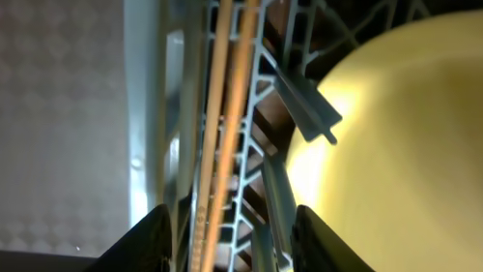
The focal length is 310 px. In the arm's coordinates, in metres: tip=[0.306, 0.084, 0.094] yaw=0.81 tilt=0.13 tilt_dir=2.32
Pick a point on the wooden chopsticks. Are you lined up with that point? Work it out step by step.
Wooden chopsticks: at (232, 90)
Where the gripper would land: (228, 130)
Offset right in the image ≈ 0.002 m
Offset up in the image ≈ 0.024 m
Image right, in the arm's axes = (cos(yaw), sin(yaw)) = (cos(0.81), sin(0.81)) = (0.689, 0.724)
Image up, in the arm's axes = (-sin(yaw), cos(yaw)) = (-0.724, 0.689)
Move = offset right × image right + offset up × image up = 0.002 × (0.689, 0.724) + 0.024 × (-0.724, 0.689) = (-0.016, 0.018) m
Goal = tip + move = (0.306, 0.084) + (-0.016, 0.018) = (0.290, 0.102) m
Length of the move = √((-0.016)² + 0.018²) = 0.024 m
Lined up (within 0.02 m)? 0.024 ≥ 0.02, so no
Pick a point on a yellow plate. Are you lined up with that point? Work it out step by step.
Yellow plate: at (425, 139)
Where the gripper would land: (228, 130)
Offset right in the image ≈ 0.117 m
Offset up in the image ≈ -0.006 m
Image right, in the arm's axes = (cos(yaw), sin(yaw)) = (cos(0.81), sin(0.81)) = (0.689, 0.724)
Image up, in the arm's axes = (-sin(yaw), cos(yaw)) = (-0.724, 0.689)
Move = offset right × image right + offset up × image up = 0.117 × (0.689, 0.724) + (-0.006) × (-0.724, 0.689) = (0.085, 0.081) m
Goal = tip + move = (0.306, 0.084) + (0.085, 0.081) = (0.391, 0.165) m
Length of the move = √(0.085² + 0.081²) = 0.117 m
Lined up (within 0.02 m)? 0.117 ≥ 0.02, so no
